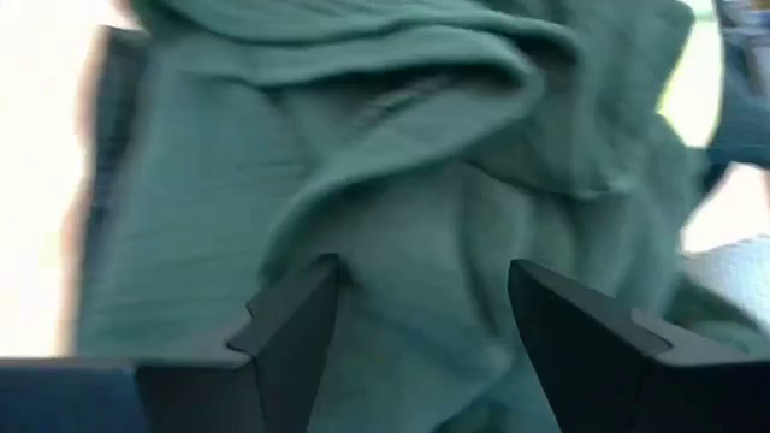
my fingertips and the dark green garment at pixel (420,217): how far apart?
19 mm

